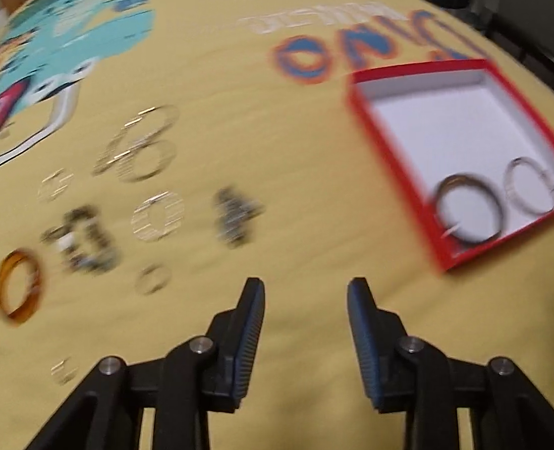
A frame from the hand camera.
Need to know the nearer one: the red box at (452, 128) or the spot at (331, 265).
A) the red box at (452, 128) B) the spot at (331, 265)
=> B)
depth from camera for the spot at (386, 238)
A) 36.0 centimetres B) 56.6 centimetres C) 88.9 centimetres D) 22.9 centimetres
=> D)
Guess how far the spot at (495, 320) is from the lens.
A) 4.8 centimetres B) 9.4 centimetres C) 35.4 centimetres D) 18.2 centimetres
=> D)
Which has the larger depth value, the spot at (324, 400) or the spot at (486, 67)?
A) the spot at (486, 67) B) the spot at (324, 400)
=> A)
Please tell me whether the spot at (211, 357) or the spot at (97, 273) is farther from the camera.
A) the spot at (211, 357) B) the spot at (97, 273)
=> B)
Length of the straight line joining the spot at (331, 265) and the red box at (452, 128)?
A) 33.8 centimetres B) 12.8 centimetres C) 54.8 centimetres D) 20.8 centimetres
=> D)
The spot at (486, 67) from the spot at (386, 238), distance?
A) 53.9 centimetres B) 28.2 centimetres
=> B)
